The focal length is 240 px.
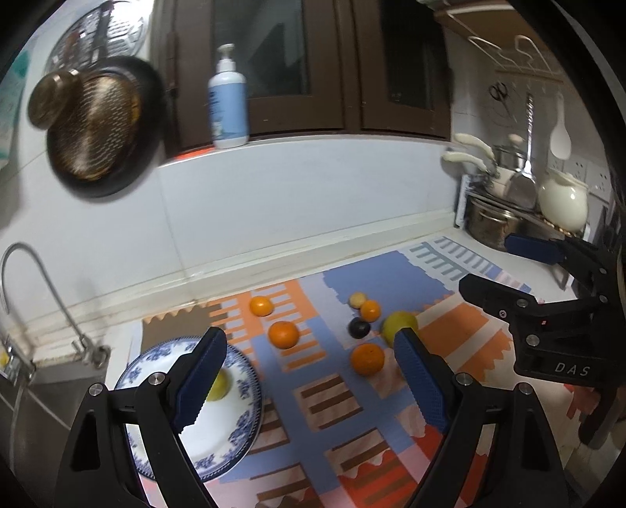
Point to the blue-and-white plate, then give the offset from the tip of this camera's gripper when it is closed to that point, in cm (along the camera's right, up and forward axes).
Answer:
(235, 438), offset (-7.7, -14.3, 6.1)

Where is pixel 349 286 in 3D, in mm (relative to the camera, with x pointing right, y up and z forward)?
(70, -37, 422)

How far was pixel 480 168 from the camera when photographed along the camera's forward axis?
1.563ft

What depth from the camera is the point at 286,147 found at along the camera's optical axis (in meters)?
0.364

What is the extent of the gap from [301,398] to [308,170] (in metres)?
0.356

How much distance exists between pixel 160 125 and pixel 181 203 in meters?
0.133

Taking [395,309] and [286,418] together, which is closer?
[286,418]

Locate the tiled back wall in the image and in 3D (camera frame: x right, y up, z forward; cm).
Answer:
(294,203), at (-2.9, 11.1, 42.0)

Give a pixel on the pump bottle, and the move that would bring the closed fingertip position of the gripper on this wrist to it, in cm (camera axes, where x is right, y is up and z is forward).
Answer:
[229, 98], offset (-12.5, 29.4, 16.0)

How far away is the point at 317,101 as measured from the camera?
1.321 ft

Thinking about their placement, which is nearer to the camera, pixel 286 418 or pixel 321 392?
pixel 286 418

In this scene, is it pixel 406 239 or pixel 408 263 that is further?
pixel 406 239

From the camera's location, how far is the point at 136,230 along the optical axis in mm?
318

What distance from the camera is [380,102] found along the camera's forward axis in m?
0.447

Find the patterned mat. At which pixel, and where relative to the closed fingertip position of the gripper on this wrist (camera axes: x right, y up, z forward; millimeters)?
(344,410), offset (38, -125, 97)

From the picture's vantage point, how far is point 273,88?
36.6 cm

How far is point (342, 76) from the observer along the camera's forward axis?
0.389 m

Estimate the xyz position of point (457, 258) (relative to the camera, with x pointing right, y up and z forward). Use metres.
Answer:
(0.337, 0.015, 0.479)

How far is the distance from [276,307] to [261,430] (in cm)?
20.6

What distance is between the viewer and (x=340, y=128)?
1.484 ft

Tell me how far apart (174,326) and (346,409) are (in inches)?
11.60

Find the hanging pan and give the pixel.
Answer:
(98, 125)
